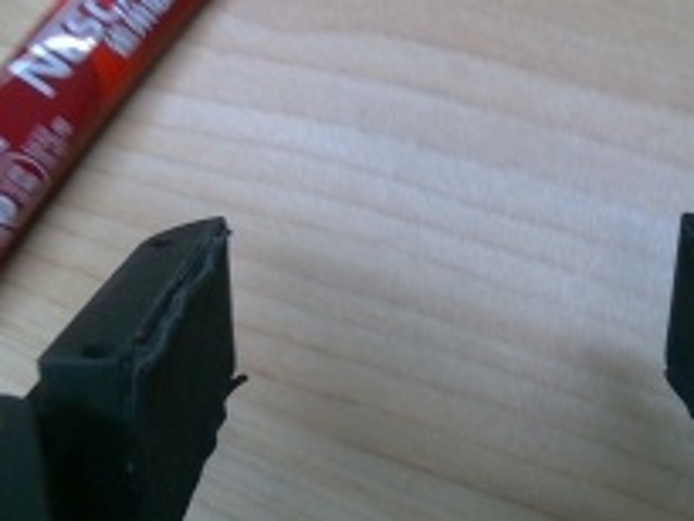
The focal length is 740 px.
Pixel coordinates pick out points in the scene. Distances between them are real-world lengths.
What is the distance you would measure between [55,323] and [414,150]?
7.1 cm

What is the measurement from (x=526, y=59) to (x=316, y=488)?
8.7cm

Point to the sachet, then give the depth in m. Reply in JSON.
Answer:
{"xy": [82, 62], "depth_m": 0.139}

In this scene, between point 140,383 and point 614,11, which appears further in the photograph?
point 614,11

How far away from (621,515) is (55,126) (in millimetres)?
116

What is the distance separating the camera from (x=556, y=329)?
0.121 meters

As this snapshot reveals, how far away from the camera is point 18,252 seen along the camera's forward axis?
0.456 ft

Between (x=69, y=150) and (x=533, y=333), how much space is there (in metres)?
0.090

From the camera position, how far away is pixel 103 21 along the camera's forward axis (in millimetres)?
141

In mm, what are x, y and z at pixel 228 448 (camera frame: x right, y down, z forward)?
(-19, 30, 122)

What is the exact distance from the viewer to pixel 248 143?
5.53 inches

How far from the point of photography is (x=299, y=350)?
126 mm

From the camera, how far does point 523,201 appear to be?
12.9 centimetres

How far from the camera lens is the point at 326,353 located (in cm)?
12.5

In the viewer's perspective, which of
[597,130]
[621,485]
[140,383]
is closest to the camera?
[140,383]

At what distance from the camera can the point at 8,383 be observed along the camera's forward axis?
0.131 meters

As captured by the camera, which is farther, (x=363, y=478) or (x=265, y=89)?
(x=265, y=89)

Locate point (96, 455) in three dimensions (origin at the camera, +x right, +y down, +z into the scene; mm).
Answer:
(-22, 17, 67)
